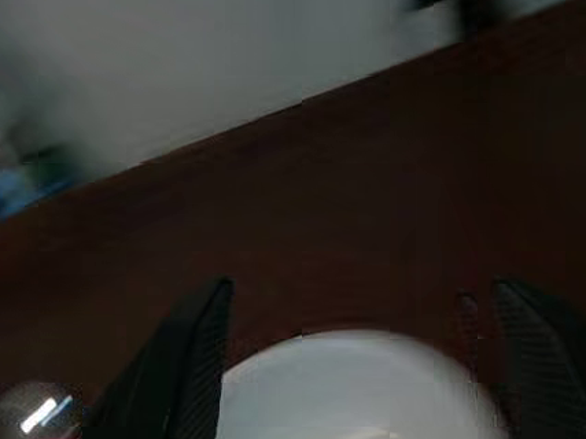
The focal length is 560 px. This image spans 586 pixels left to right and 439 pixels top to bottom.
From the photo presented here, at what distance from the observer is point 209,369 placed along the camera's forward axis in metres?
0.089

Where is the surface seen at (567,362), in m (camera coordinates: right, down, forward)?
(0.038, 0.020, 0.077)

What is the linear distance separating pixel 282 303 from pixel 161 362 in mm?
291

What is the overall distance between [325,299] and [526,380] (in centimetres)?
26.4

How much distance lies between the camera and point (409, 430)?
0.799ft

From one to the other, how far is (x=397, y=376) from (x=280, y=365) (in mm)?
56

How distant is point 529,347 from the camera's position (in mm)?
91

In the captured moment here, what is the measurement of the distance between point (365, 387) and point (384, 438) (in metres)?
0.024

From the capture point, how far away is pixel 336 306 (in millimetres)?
345

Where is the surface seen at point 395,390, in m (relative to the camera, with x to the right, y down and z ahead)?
(0.047, 0.077, 0.252)

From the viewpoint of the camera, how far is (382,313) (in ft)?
1.065

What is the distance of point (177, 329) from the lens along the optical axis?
0.285 feet

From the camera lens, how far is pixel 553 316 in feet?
0.285

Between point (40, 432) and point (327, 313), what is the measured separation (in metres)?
0.195

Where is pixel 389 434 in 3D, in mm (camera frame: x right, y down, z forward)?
(43, 95, 246)

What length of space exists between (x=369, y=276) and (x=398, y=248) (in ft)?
0.098

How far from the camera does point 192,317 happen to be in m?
0.090

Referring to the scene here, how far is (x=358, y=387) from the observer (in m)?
0.259
